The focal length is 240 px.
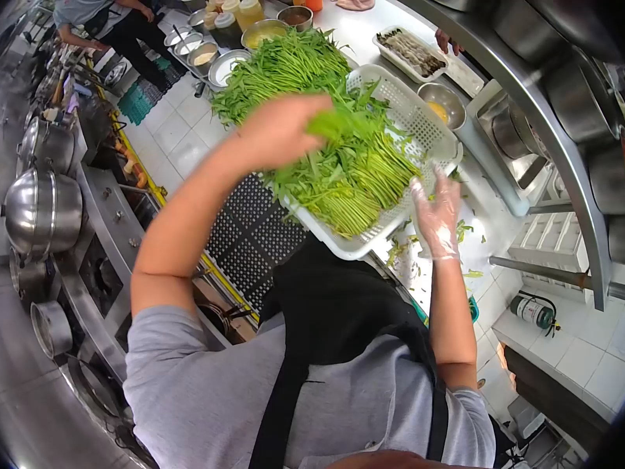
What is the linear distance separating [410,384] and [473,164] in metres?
0.67

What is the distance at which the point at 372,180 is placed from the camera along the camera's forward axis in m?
0.57

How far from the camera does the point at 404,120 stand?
60.3 centimetres

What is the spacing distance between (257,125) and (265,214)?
4.228 feet

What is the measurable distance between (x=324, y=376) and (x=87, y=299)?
130.7 centimetres

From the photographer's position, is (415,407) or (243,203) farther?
(243,203)

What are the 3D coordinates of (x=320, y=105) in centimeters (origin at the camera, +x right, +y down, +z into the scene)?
(1.1, -16.0, 26.8)

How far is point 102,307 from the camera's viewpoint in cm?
77.2

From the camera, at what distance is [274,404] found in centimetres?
18.2

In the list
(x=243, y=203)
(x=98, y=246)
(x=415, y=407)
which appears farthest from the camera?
(x=243, y=203)

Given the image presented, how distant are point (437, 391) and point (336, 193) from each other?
1.477 feet

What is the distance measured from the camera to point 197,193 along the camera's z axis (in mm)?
270

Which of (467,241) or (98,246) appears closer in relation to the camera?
(467,241)

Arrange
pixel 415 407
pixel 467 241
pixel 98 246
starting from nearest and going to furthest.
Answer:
1. pixel 415 407
2. pixel 467 241
3. pixel 98 246

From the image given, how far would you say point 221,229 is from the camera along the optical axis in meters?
1.56

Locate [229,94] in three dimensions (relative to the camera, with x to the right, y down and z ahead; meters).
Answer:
(-0.199, -0.343, 0.489)

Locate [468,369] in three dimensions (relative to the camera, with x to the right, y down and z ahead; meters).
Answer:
(0.287, 0.244, 0.318)

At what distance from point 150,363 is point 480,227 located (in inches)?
32.65

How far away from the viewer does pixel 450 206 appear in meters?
0.40

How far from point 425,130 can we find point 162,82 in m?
2.30

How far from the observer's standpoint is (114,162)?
1.80 m

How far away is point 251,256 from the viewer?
154.3cm
